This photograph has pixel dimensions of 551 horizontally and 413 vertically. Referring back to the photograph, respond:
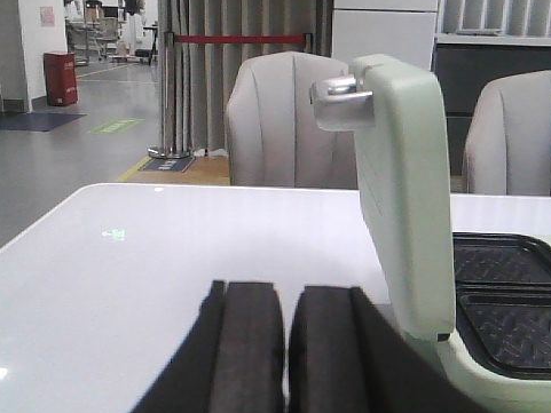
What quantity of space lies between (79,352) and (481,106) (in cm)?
112.4

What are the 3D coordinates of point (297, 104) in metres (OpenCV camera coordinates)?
(0.067, -0.313, 1.724)

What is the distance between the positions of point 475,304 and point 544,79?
1104 millimetres

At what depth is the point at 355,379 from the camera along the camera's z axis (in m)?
0.090

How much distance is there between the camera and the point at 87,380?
17.36 inches

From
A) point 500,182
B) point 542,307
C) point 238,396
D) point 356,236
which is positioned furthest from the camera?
point 500,182

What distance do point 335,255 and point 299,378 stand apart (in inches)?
23.01

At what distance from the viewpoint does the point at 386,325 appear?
99 mm

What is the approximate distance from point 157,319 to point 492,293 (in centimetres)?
29.5

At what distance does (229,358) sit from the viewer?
0.092 m

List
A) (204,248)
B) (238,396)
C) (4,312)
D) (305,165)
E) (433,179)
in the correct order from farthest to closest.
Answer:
(305,165)
(204,248)
(4,312)
(433,179)
(238,396)

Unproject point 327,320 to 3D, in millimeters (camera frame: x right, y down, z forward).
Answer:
(9, 21, 103)

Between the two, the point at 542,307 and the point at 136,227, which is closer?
the point at 542,307

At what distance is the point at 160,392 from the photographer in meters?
0.083

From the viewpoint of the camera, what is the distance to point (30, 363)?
0.461m

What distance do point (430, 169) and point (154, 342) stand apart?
294 millimetres

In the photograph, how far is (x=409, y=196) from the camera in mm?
316

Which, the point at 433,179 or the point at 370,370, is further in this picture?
the point at 433,179

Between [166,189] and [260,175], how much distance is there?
0.799 metres

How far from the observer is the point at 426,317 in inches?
13.42

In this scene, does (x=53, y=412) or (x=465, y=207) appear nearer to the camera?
(x=53, y=412)

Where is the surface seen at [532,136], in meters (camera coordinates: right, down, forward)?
(0.613, -0.167, 1.336)

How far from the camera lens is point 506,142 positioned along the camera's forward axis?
1325 millimetres
